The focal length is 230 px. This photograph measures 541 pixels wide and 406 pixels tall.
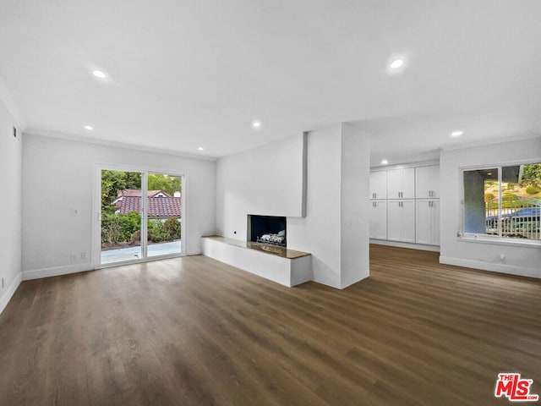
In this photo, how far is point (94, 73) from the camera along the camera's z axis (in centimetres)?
222

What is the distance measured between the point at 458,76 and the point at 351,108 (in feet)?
3.57

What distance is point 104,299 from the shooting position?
124 inches

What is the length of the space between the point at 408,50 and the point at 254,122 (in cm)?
216

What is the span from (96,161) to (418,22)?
5413 mm

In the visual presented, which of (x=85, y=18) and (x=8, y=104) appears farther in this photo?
(x=8, y=104)

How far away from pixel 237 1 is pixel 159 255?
5.33 metres

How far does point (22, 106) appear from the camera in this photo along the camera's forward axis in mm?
3010

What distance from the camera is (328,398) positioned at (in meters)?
1.53

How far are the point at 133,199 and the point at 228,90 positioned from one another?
149 inches

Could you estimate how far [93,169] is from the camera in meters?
4.54

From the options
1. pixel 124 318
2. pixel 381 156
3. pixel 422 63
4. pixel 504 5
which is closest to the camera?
pixel 504 5

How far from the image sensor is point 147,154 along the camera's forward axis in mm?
5238

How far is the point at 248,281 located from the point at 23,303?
300 cm

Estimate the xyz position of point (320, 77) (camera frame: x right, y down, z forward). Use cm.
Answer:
(50, -124, 228)

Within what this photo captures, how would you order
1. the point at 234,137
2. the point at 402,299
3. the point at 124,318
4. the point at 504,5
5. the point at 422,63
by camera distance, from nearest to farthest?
the point at 504,5
the point at 422,63
the point at 124,318
the point at 402,299
the point at 234,137

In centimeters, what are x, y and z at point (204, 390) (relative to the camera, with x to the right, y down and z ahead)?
(-46, 132, 161)

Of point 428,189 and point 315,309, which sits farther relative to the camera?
point 428,189

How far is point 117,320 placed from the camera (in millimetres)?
2594

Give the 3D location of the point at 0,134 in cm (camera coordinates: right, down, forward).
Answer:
(-315, -80, 268)

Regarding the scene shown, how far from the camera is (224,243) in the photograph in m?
5.17

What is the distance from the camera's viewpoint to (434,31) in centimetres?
165

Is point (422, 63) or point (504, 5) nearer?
point (504, 5)
